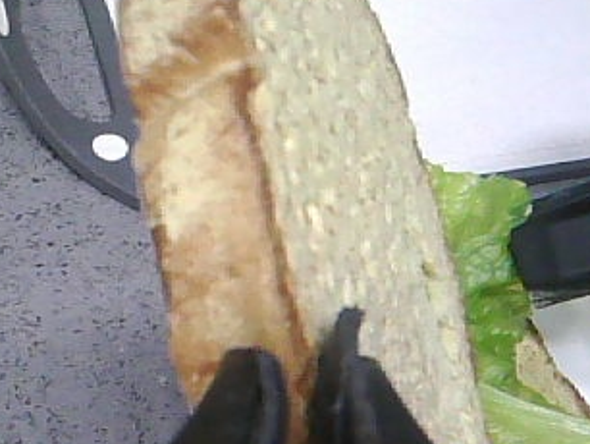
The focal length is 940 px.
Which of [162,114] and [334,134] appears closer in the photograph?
[162,114]

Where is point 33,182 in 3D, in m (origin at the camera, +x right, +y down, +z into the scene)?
(-0.111, -0.017, 0.405)

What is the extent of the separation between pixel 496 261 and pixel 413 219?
0.528 ft

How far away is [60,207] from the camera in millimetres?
401

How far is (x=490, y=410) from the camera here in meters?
0.328

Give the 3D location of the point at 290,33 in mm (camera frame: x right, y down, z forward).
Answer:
(-1, -29, 146)

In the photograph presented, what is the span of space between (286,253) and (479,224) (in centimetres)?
22.6

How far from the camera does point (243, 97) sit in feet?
0.417

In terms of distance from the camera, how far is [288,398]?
4.55 inches

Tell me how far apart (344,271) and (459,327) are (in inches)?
2.53

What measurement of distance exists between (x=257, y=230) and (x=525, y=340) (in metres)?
0.264

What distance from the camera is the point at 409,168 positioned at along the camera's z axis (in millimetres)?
194

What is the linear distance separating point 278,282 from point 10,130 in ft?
1.075

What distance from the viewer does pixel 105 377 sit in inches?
14.07

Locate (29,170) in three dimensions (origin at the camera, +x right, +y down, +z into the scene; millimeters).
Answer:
(-114, -22, 409)

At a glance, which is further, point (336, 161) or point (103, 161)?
point (103, 161)

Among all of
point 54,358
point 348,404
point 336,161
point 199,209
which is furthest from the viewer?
point 54,358

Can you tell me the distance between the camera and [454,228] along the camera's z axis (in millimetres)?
339

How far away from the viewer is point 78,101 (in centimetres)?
43.7

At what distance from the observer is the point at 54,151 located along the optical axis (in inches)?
16.46

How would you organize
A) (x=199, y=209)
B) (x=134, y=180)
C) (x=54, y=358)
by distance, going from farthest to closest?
(x=134, y=180) → (x=54, y=358) → (x=199, y=209)

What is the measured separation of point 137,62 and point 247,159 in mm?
23

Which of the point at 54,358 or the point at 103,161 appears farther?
the point at 103,161
